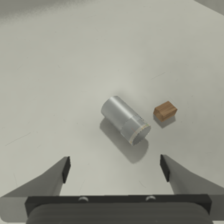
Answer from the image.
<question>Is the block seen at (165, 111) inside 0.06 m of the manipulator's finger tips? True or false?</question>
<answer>False.</answer>
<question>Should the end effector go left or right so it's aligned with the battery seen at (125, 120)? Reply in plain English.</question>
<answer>The battery seen at (125, 120) lies to the gripper's right.</answer>
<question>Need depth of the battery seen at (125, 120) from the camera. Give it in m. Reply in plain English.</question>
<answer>The distance between the lens and the battery seen at (125, 120) is 0.230 m.</answer>
